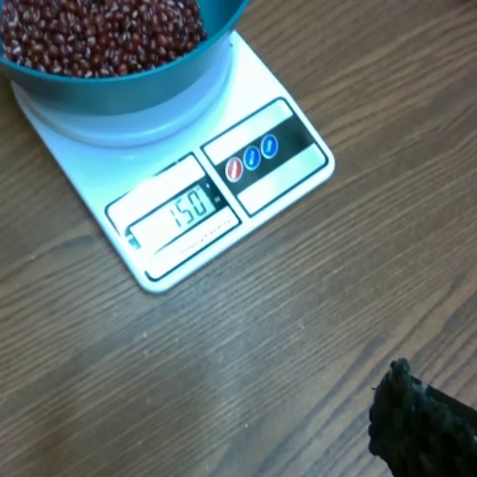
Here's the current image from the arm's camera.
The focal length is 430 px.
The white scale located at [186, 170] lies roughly 19.2 centimeters from the fingertips.
